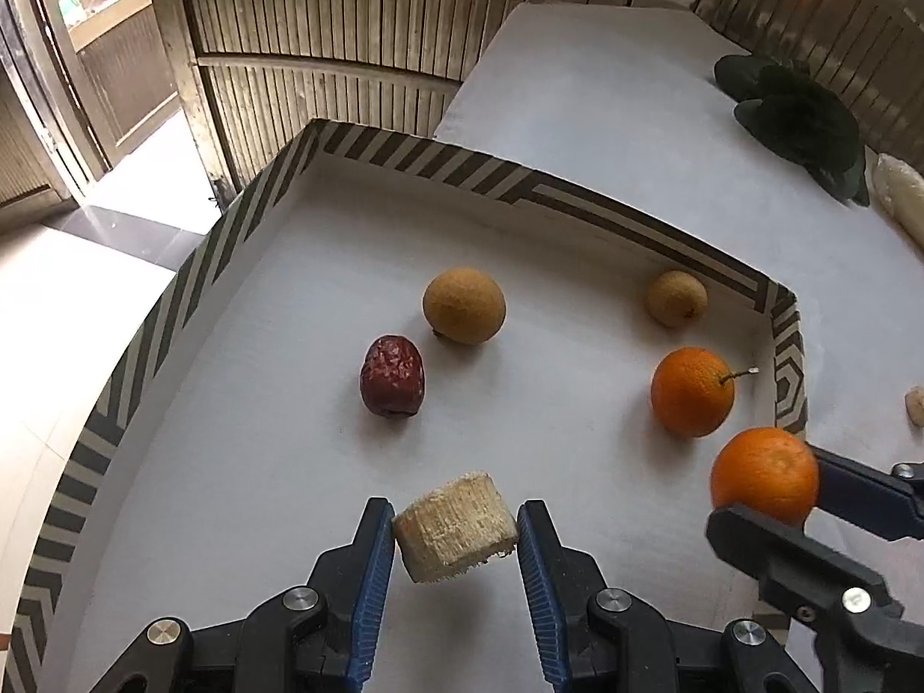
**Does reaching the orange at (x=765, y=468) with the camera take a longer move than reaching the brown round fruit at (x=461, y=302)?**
No.

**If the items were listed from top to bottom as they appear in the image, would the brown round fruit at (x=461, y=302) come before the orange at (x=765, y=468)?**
Yes.

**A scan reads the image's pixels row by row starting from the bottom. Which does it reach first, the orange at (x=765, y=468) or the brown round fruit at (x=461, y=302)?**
The orange.

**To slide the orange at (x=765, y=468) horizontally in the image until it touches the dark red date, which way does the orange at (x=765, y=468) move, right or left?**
Left.

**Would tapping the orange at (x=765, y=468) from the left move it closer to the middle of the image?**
No.

